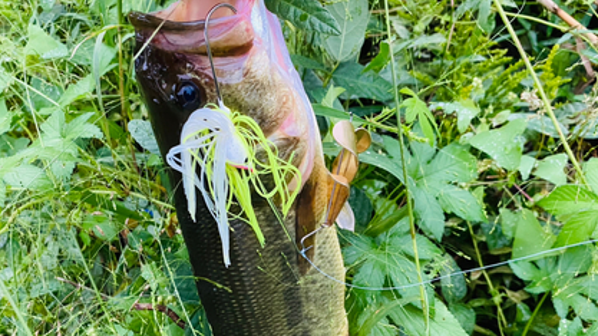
* **estimated 3D distance, the fishing hook at pixel 208,46 to the fishing lure at pixel 230,165:** 0.060 metres.
* **the fishing hook distance to camera:** 0.310 metres.
* **direct distance the spot at pixel 188,69–the spot at pixel 347,63:** 0.160 metres.
* **point-to-point distance the spot at pixel 350,46–the spot at pixel 224,49:** 0.151 metres.
* **depth at the fishing lure:** 0.307 metres.
* **camera-to-spot at pixel 188,69 distance:** 0.329 metres.
* **the spot at pixel 347,63 observed depth:** 0.450 metres.
